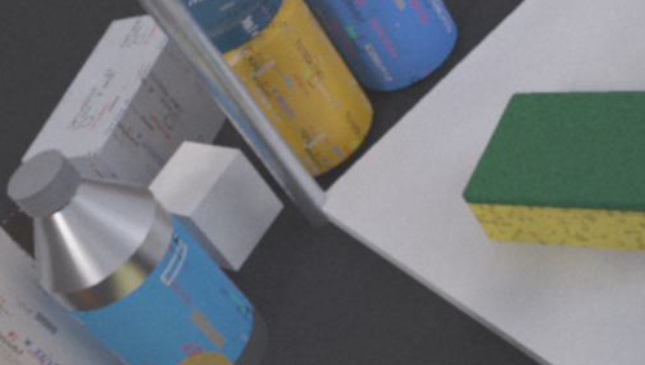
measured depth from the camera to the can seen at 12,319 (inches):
23.4
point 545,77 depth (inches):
25.5
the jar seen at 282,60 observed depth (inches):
25.6
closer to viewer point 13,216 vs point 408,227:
point 408,227
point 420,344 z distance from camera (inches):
22.7
